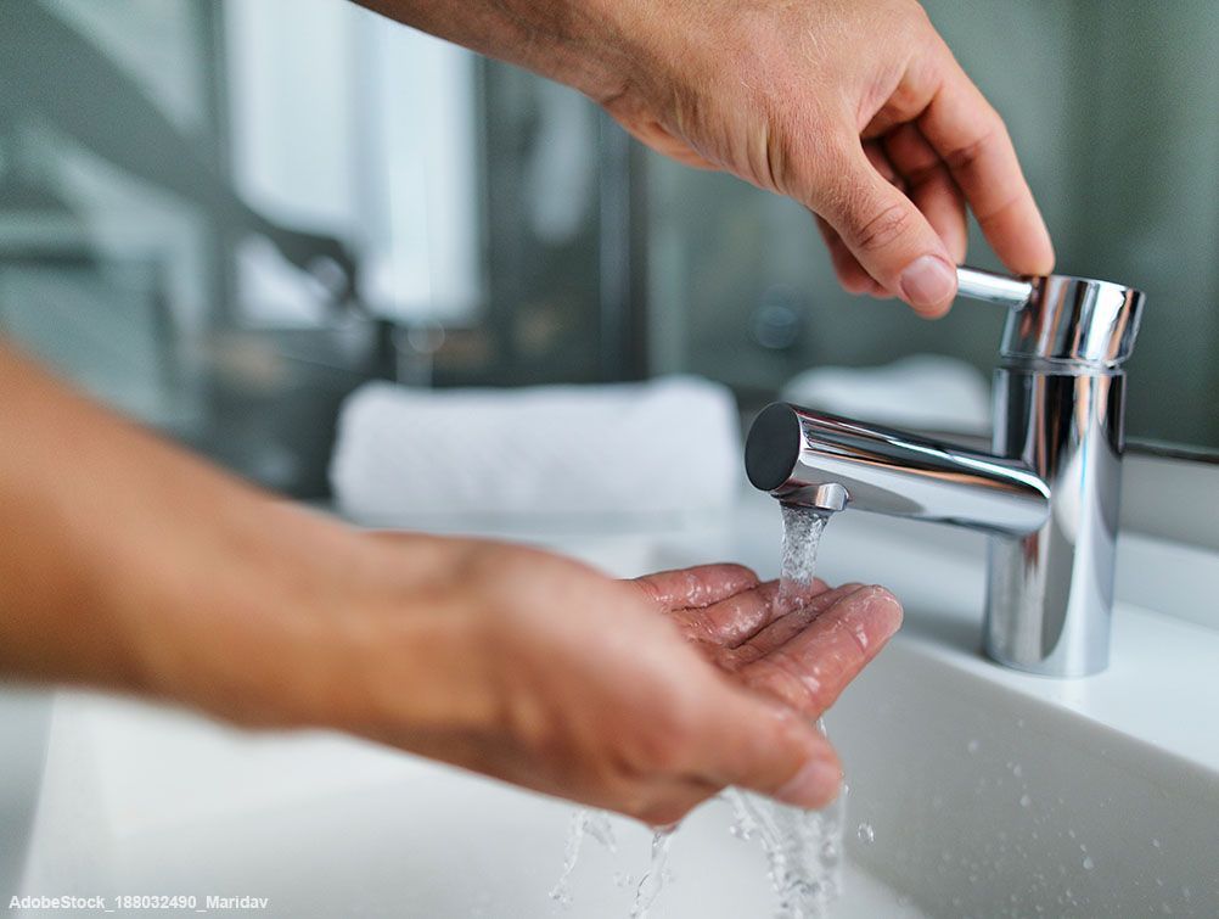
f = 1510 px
The faucet spout seen at (888, 474) lies at roughly 0.49 m from the camera.
The width of the faucet spout seen at (888, 474) is 0.03 m.
